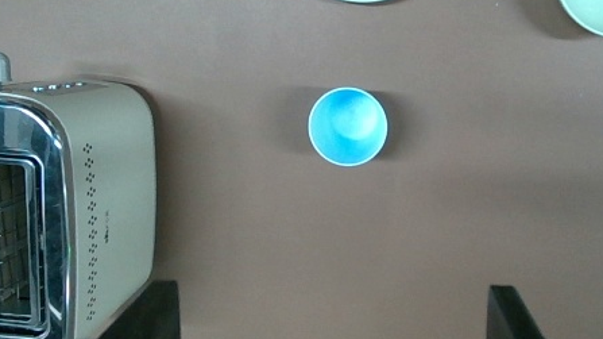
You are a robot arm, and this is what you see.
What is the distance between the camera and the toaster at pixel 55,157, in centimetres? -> 43.2 cm
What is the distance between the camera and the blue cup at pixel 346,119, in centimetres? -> 58.8 cm
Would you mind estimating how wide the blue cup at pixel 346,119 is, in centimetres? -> 8.3 cm
